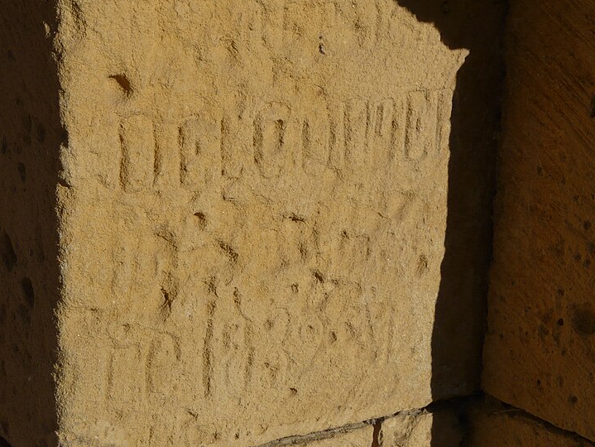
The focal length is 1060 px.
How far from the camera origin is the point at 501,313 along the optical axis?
2.87 metres

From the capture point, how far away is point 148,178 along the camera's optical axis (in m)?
2.26

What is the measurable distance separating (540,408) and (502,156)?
0.67 m

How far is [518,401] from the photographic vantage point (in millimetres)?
2839

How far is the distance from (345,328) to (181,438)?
49 cm

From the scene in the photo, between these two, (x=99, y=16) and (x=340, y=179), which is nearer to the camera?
(x=99, y=16)

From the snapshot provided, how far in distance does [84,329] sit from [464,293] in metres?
1.09

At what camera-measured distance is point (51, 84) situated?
213 centimetres

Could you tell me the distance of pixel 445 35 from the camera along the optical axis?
8.65 ft

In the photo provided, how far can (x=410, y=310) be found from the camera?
2.75 meters

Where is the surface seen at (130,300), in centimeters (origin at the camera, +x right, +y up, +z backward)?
(-36, -17, -230)

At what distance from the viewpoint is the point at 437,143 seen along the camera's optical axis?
2686 millimetres

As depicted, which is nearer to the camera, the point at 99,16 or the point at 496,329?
the point at 99,16

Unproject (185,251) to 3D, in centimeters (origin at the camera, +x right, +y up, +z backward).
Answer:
(-25, -6, -235)

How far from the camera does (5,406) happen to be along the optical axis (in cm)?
250

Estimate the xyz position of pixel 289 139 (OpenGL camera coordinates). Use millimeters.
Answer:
(-19, 194, -2438)

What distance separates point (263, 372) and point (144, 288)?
0.40 meters

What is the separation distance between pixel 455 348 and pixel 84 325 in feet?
3.59

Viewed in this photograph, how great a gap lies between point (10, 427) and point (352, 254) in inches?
36.1

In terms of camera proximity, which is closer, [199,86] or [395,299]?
[199,86]

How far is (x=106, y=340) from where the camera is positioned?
229 centimetres
